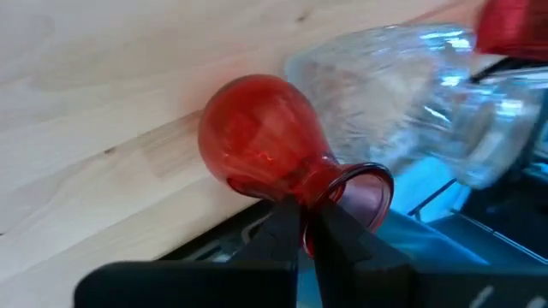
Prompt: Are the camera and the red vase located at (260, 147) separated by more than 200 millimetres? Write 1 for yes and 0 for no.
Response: 0

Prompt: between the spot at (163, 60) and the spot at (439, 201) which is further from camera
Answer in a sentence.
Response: Given the spot at (163, 60) and the spot at (439, 201), the farther one from the lens is the spot at (439, 201).

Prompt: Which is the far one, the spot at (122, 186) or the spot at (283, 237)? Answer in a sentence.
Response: Seen from the camera, of the spot at (122, 186) and the spot at (283, 237) the further one is the spot at (122, 186).

